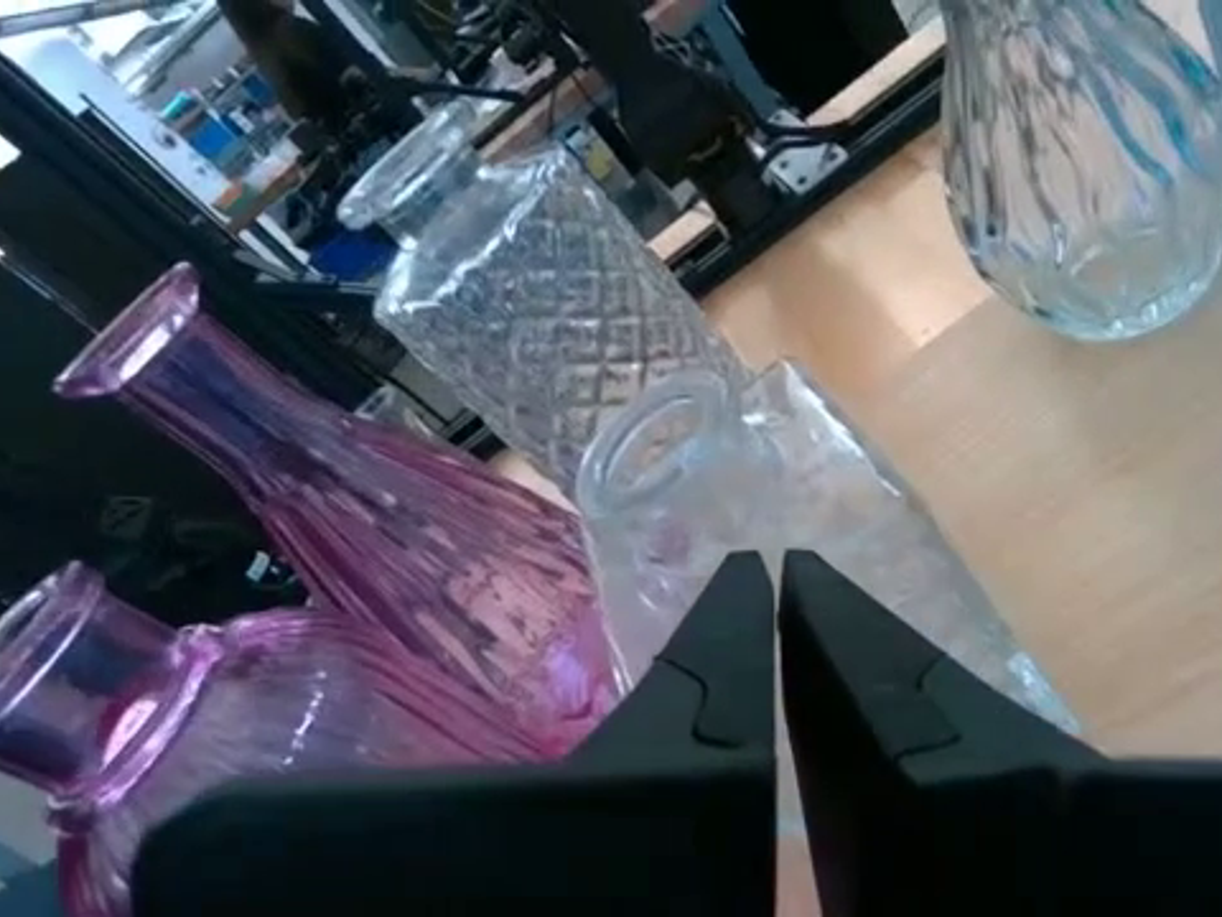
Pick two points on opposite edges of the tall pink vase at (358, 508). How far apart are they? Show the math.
True size: about 3.9 cm
Edge pixels: (308, 582), (407, 436)
Size in the image = sqrt((407 - 308)^2 + (582 - 436)^2) = 176 px
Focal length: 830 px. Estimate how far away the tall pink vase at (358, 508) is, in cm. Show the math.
Distance from the camera = focal length * true size / size in the image = 830 * 3.9 / 176 = 18.4 cm
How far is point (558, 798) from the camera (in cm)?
3.6
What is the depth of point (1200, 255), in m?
0.188
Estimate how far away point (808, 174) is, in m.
0.682
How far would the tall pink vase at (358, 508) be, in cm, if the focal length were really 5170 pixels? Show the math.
Distance from the camera = focal length * true size / size in the image = 5170 * 3.9 / 176 = 114.6 cm
